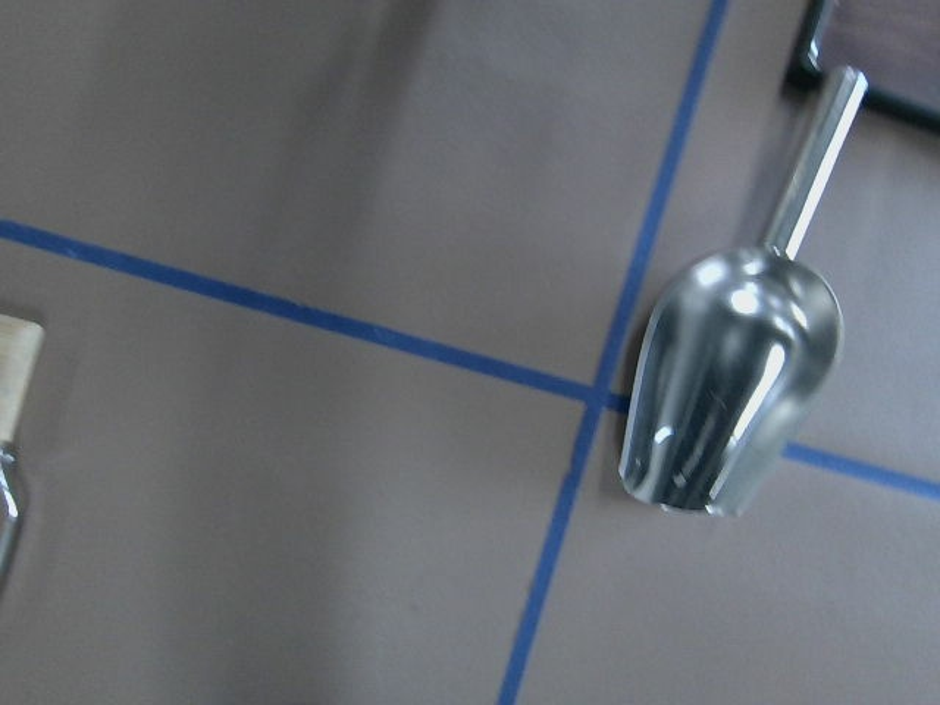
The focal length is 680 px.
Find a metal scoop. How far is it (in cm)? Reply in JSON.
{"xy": [732, 378], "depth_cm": 36.9}
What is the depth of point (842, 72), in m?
0.38
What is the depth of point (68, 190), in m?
0.36
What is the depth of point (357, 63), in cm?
37.1
